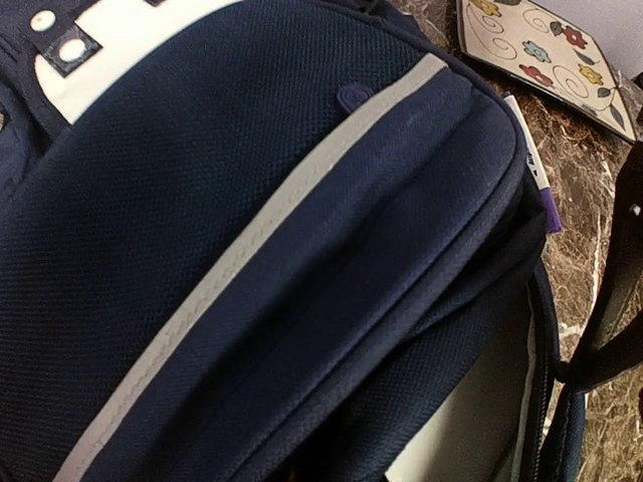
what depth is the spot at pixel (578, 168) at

I'd say 22.1 centimetres.

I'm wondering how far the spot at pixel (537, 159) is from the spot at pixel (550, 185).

Estimated: 2.4 centimetres.

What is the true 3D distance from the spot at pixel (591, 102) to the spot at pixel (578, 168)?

That's roughly 9.8 centimetres.

